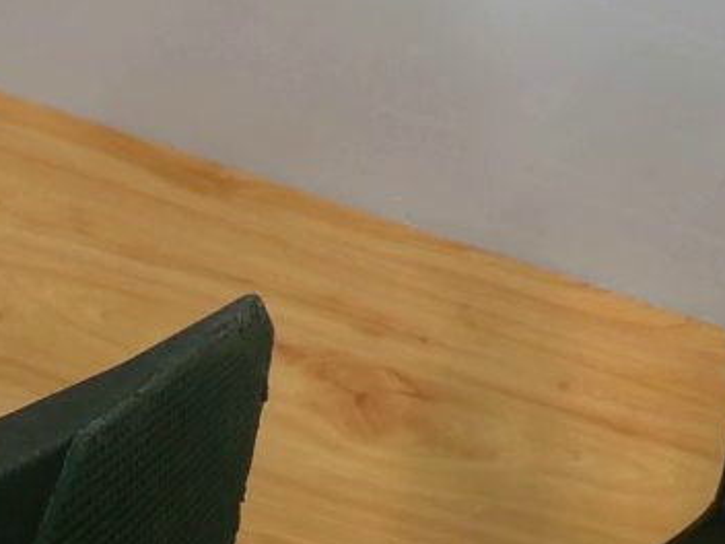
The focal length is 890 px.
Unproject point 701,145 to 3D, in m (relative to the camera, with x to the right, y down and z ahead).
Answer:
(0.223, -0.083, 0.556)

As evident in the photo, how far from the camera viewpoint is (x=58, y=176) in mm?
647

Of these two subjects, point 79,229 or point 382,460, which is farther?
point 79,229

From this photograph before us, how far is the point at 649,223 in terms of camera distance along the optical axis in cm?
61.8

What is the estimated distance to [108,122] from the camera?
67.9 cm

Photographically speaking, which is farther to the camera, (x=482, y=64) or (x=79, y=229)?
(x=79, y=229)

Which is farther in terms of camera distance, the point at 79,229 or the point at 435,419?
the point at 79,229

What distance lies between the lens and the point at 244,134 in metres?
0.654

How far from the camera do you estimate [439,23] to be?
0.544m

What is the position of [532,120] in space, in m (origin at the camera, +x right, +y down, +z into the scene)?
(0.113, -0.101, 0.579)

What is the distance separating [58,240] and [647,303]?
1.385ft

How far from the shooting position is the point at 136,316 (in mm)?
592

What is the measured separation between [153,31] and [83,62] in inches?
2.57

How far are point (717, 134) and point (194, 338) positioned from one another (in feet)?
1.645

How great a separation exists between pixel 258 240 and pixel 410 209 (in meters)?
0.112

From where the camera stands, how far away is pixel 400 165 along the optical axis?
638 millimetres

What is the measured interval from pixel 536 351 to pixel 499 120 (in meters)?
0.167

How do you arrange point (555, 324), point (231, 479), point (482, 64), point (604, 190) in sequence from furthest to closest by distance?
1. point (555, 324)
2. point (604, 190)
3. point (482, 64)
4. point (231, 479)

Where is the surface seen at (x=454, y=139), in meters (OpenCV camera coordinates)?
(0.064, -0.091, 0.606)

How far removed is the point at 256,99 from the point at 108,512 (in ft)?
1.818

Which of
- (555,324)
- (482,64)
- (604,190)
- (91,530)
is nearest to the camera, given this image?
(91,530)

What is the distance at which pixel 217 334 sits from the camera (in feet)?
0.417

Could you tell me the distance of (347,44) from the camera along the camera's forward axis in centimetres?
57.3
